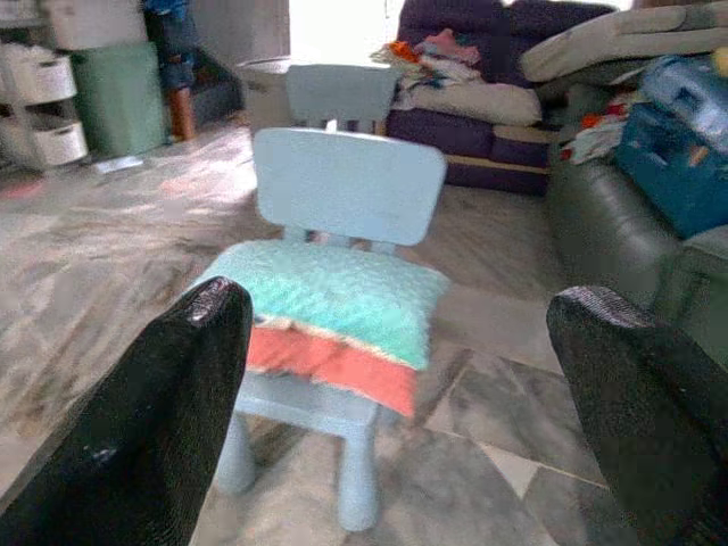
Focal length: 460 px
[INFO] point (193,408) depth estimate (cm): 7
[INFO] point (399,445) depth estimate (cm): 108
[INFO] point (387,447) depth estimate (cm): 107
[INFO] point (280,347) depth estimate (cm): 79
